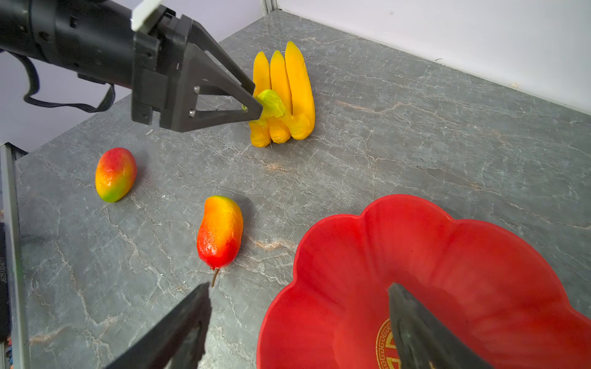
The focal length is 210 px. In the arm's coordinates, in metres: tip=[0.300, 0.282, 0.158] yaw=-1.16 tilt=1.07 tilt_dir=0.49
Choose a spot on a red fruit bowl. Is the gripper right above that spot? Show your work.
Red fruit bowl: pixel (416, 255)
Spot straight below the gripper: (314, 312)
Offset right in the picture ≈ 0.109 m
Offset up in the picture ≈ 0.047 m
Picture right, in the arm's axes = (cos(yaw), sin(yaw)) = (cos(-1.16), sin(-1.16)) = (0.399, -0.917)
Picture up, in the arm's axes = (-sin(yaw), cos(yaw)) = (0.917, 0.399)
Move = offset right × picture right + offset up × picture up = 0.109 × (0.399, -0.917) + 0.047 × (0.917, 0.399) = (0.087, -0.081) m
New position = tip + move = (0.300, 0.282) + (0.087, -0.081) = (0.387, 0.201) m
Distance to move = √(0.087² + (-0.081)²) = 0.119 m
Lined up (within 0.02 m)? 0.119 ≥ 0.02, so no
